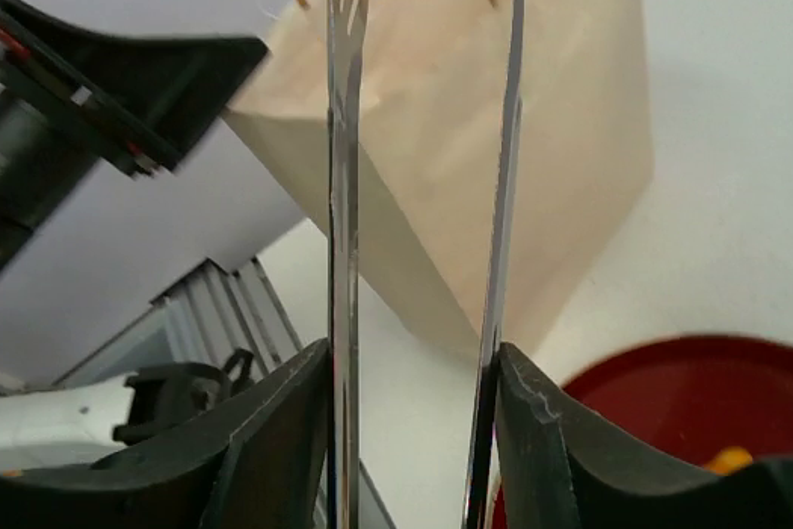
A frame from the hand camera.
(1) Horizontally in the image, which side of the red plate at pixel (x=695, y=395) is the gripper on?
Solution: Left.
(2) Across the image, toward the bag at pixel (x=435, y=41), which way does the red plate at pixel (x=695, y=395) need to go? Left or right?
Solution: Left.
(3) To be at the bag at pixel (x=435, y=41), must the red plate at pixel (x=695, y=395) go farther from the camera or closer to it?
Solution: Closer.
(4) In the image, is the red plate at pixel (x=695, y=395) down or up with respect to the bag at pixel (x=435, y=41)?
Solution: Down.
